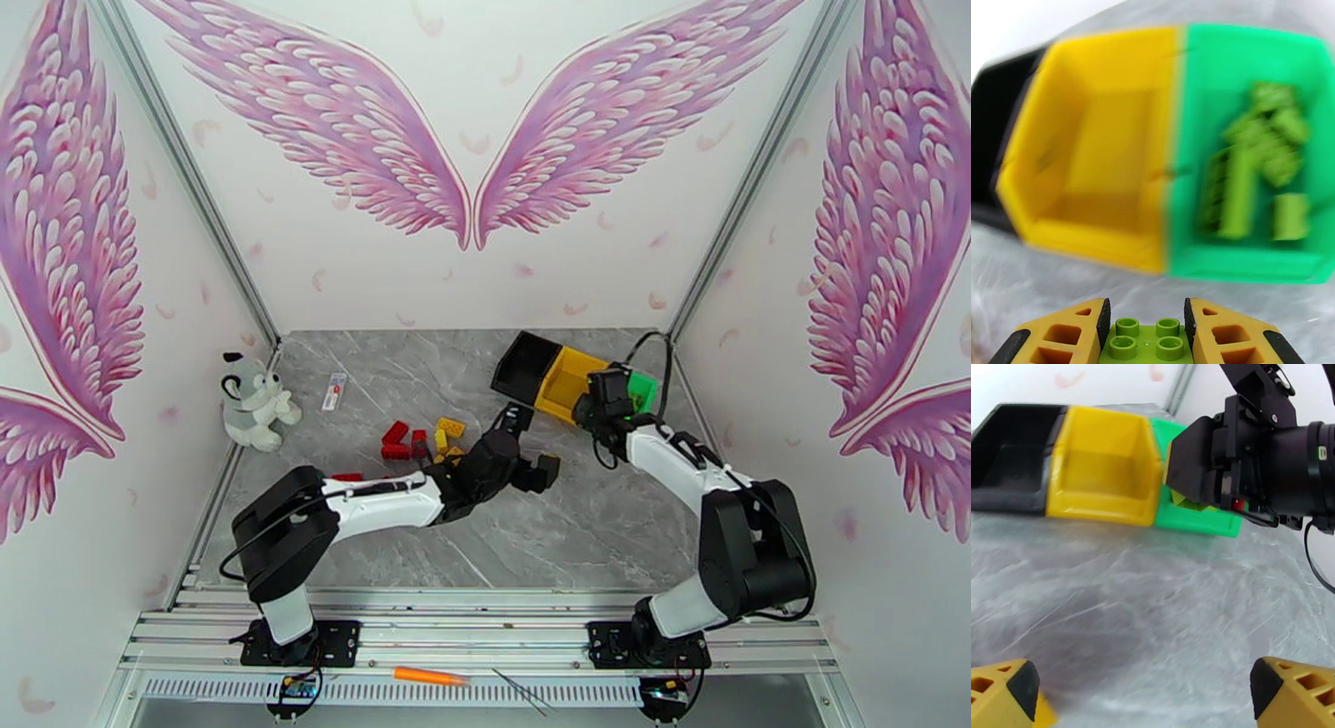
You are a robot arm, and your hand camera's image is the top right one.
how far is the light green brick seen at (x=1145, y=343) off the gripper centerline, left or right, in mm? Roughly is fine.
left 2 mm
